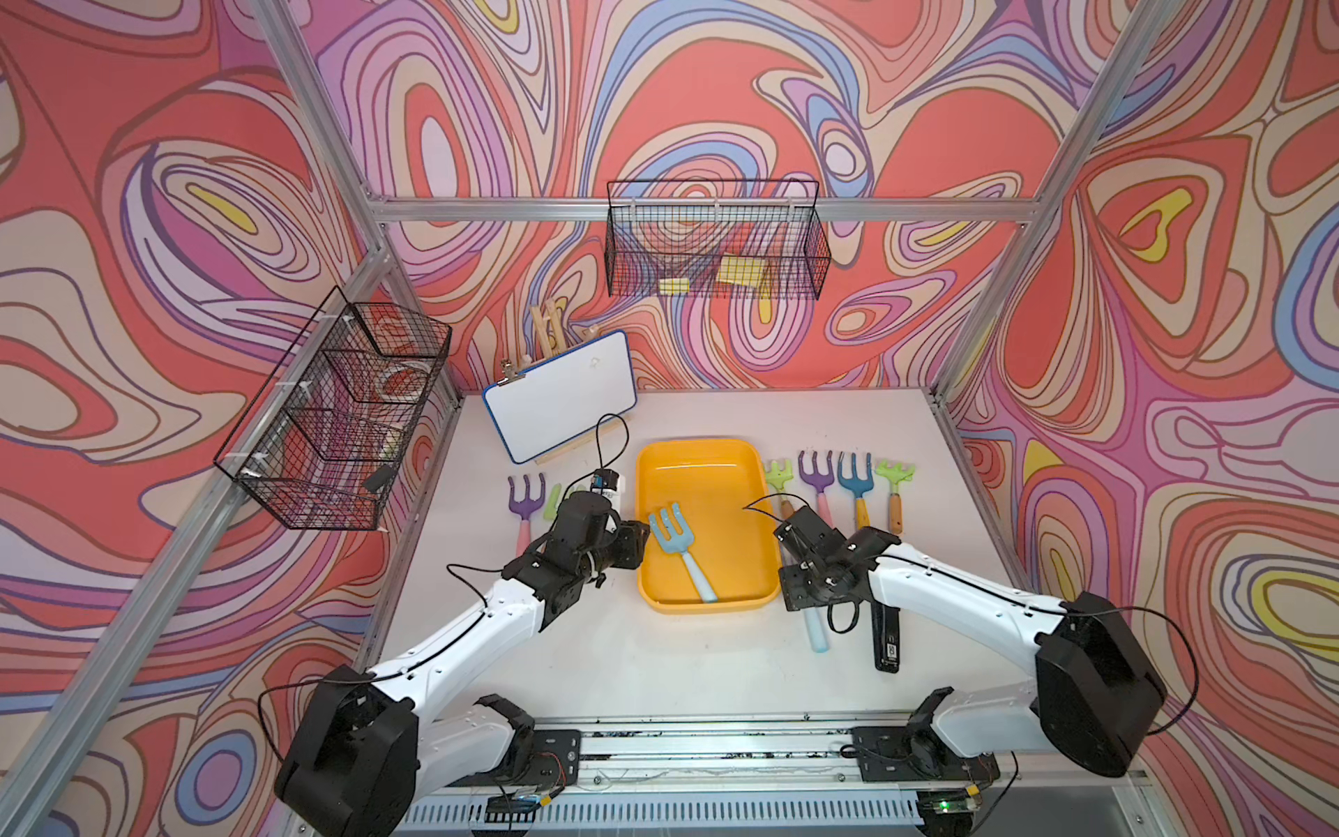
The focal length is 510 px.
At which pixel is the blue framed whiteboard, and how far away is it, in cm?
(543, 406), 93.3 cm
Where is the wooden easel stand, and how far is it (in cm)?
(547, 335), 92.8 cm
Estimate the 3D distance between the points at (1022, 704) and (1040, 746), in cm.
4.1
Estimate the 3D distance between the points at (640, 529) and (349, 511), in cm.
39.2
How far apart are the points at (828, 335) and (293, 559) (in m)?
1.078
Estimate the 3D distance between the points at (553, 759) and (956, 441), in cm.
105.3
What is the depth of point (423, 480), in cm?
112.5
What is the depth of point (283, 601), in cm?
73.7
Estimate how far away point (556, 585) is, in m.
0.595
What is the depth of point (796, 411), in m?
1.195
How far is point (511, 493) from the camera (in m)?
1.049
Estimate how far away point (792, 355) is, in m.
1.200
